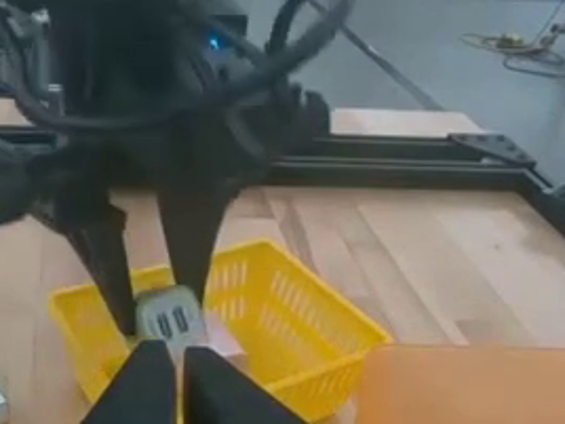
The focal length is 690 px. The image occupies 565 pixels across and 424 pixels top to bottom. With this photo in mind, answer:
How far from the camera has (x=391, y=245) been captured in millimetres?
574

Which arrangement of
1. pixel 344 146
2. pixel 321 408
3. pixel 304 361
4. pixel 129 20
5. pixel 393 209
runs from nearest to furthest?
1. pixel 129 20
2. pixel 321 408
3. pixel 304 361
4. pixel 393 209
5. pixel 344 146

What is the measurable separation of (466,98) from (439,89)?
0.487 feet

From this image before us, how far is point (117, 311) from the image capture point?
0.311 meters

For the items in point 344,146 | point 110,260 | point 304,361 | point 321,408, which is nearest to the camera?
point 110,260

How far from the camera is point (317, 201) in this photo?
62.1cm

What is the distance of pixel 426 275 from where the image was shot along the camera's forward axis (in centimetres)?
54.4

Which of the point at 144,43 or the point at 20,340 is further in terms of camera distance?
the point at 20,340

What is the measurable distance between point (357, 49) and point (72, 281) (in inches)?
146.28

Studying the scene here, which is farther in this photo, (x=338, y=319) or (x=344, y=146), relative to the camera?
(x=344, y=146)

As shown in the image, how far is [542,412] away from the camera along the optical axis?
38.7cm

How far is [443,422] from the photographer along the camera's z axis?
1.235ft

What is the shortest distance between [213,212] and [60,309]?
0.103m

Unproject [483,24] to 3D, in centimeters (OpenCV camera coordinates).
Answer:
(116.3, -111.1, 457.4)

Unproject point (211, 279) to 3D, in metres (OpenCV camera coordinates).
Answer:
(-0.043, 0.041, 0.419)

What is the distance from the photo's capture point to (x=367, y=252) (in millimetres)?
562

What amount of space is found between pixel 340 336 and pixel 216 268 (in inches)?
3.30

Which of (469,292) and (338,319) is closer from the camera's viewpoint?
(338,319)

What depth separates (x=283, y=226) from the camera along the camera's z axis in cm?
57.4

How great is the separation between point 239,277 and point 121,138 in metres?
0.174

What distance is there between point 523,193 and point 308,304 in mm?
347

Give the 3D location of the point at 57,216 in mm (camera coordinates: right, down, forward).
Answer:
(-91, 1, 269)

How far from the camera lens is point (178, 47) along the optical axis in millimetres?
276
